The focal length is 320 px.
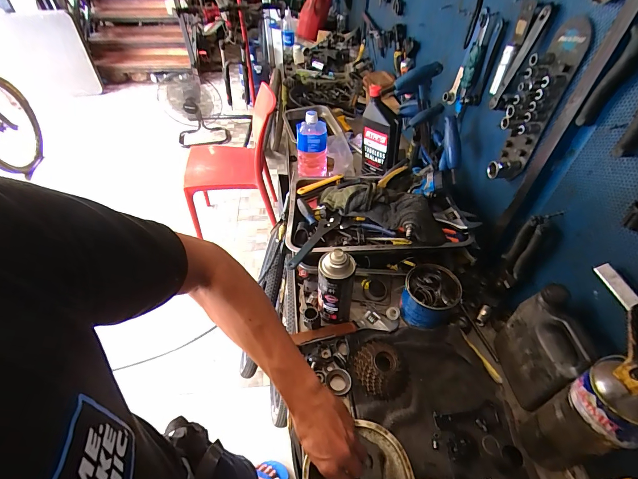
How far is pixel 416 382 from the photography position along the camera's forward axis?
571 mm

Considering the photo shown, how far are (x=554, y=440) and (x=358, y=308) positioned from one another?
14.21 inches

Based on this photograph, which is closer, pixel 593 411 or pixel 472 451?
pixel 593 411

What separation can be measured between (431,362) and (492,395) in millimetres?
105

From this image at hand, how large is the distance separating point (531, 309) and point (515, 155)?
27.8cm

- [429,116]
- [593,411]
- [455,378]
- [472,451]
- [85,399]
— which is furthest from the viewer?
[429,116]

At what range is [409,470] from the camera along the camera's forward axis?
457 mm

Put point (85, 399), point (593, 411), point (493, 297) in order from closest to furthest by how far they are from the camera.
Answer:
point (85, 399) < point (593, 411) < point (493, 297)

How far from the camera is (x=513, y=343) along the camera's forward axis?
532mm

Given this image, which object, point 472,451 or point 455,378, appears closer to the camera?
point 472,451

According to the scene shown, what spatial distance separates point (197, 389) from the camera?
142.2cm

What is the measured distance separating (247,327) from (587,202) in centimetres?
51.2

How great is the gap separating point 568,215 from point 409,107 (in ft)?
1.66

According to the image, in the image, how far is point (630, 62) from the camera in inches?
14.83

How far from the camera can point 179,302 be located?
1.18 meters

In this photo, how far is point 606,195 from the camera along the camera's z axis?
0.43 metres

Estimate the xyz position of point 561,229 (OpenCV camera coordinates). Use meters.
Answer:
(0.377, -0.015, 0.499)

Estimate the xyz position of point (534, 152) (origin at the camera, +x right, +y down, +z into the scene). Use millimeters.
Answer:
(365, -147, 544)

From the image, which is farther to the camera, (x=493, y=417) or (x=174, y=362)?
(x=174, y=362)

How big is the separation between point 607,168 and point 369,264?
0.42m

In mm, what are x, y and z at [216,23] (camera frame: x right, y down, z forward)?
(-576, -1214, 1801)

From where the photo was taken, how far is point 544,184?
1.745ft

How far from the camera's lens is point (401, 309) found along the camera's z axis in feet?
2.17
